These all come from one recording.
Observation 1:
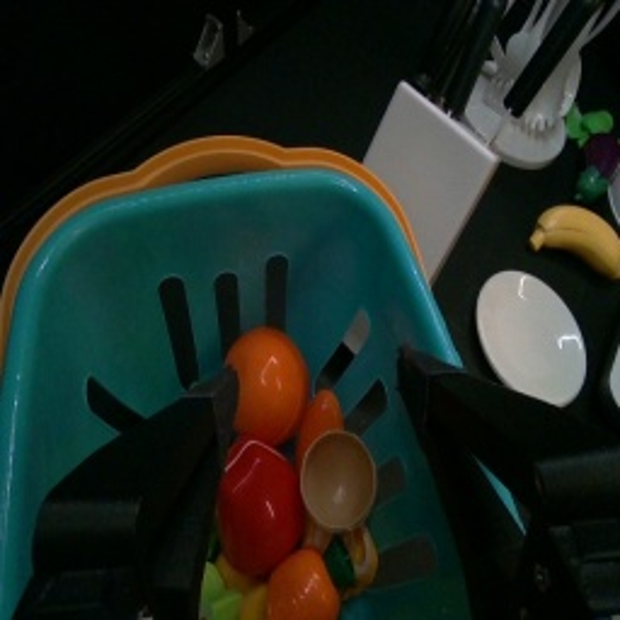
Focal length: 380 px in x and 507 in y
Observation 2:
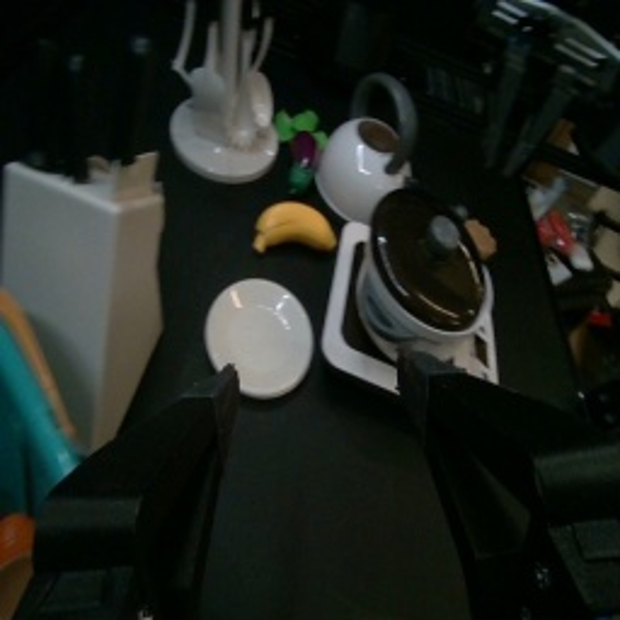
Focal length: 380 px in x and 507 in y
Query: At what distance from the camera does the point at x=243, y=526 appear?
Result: About 276 mm.
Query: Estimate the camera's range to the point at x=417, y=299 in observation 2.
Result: About 276 mm.
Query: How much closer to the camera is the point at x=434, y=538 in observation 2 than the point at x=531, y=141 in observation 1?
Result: 119 mm.
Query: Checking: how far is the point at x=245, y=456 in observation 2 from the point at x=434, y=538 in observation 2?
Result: About 160 mm.
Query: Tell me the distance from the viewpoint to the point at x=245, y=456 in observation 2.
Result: About 299 mm.
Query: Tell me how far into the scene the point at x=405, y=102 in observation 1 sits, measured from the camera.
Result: About 258 mm.
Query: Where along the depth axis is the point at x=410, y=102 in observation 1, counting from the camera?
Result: About 256 mm.
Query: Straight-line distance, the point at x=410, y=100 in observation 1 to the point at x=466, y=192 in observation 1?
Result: About 61 mm.
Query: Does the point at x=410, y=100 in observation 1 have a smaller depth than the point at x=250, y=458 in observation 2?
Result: Yes.
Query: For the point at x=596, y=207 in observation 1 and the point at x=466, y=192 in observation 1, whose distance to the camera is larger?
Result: The point at x=596, y=207 in observation 1.
